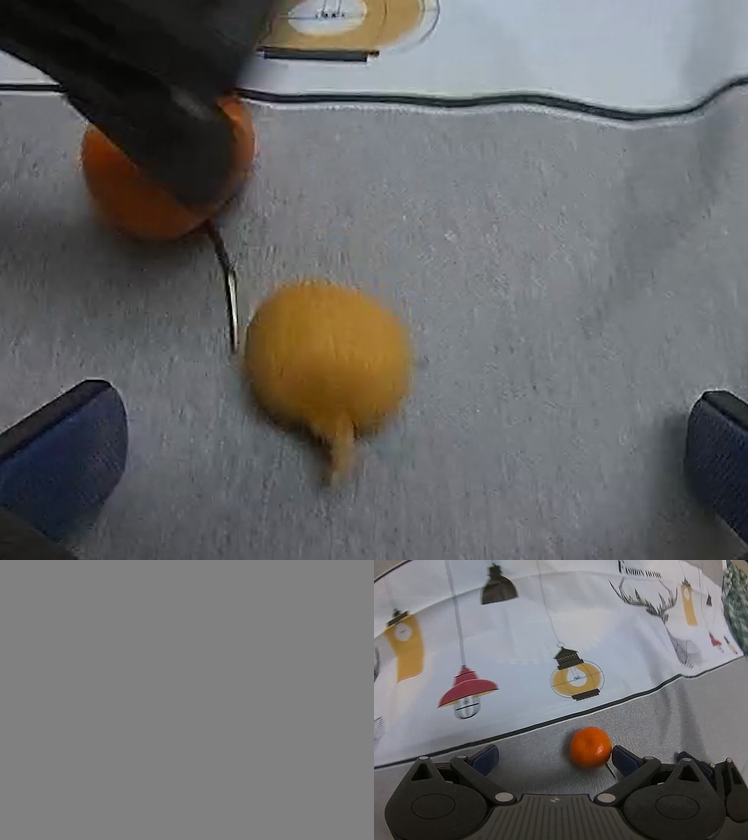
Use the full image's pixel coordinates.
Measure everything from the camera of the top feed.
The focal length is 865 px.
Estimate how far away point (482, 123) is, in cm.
22.0
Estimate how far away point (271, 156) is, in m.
0.209
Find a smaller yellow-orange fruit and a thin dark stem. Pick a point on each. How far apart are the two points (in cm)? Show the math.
Smaller yellow-orange fruit: pixel (329, 353), depth: about 14.7 cm
Thin dark stem: pixel (232, 304), depth: about 17.2 cm
Offset across the image: about 2.3 cm
Depth offset = 17.2 - 14.7 = 2.5 cm
Straight-line distance = sqrt(offset across the image^2 + depth offset^2) = sqrt(2.3^2 + 2.5^2) = 3.4 cm
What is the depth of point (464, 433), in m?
0.149
